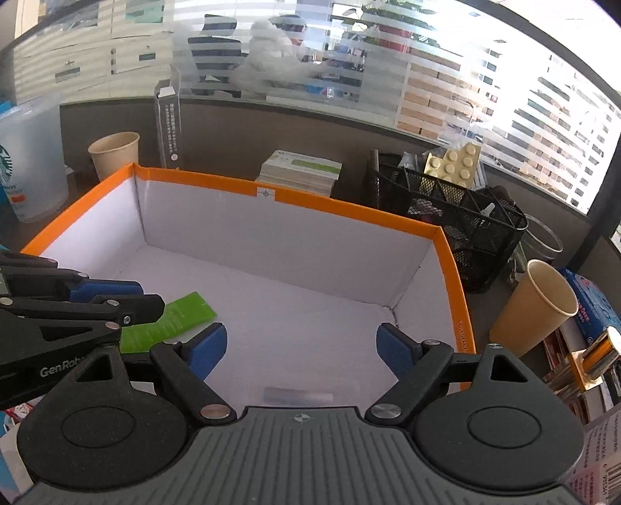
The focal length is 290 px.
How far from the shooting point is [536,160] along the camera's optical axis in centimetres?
28.8

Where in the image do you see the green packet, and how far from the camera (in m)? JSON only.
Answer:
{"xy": [183, 311], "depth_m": 0.232}

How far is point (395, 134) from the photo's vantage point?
1.072 feet

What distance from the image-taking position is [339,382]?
0.702 ft

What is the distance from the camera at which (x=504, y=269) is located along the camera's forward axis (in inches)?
13.90

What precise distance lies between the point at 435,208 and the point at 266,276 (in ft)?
0.604

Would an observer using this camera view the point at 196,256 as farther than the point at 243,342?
Yes

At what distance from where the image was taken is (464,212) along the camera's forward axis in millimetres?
260

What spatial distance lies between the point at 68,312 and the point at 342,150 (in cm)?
34.5

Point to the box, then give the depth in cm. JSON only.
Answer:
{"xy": [349, 207], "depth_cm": 21.6}

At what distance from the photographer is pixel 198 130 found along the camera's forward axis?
37.8 centimetres

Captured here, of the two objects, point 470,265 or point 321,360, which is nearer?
point 321,360

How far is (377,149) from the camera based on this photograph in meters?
0.343

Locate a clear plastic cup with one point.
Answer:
(27, 162)

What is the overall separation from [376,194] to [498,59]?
0.249 meters

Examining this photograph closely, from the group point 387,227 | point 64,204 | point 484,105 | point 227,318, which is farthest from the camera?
point 64,204

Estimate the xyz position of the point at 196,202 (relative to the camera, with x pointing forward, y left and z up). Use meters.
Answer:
(0.243, 0.092, 0.049)

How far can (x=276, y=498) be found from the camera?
0.110ft

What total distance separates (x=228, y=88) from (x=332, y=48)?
150 mm

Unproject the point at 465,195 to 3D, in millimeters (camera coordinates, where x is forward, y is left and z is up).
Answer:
(307, -203, 76)
